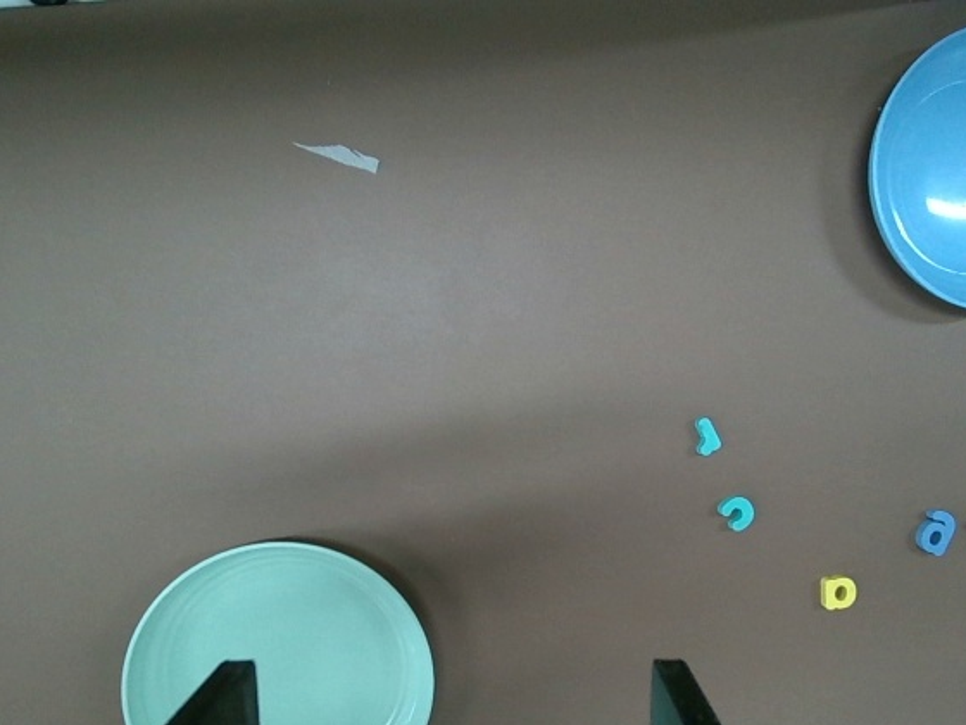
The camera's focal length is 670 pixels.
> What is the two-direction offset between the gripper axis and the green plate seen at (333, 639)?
10.4 cm left; 11.3 cm down
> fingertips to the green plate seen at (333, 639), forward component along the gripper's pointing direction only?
28.5 cm
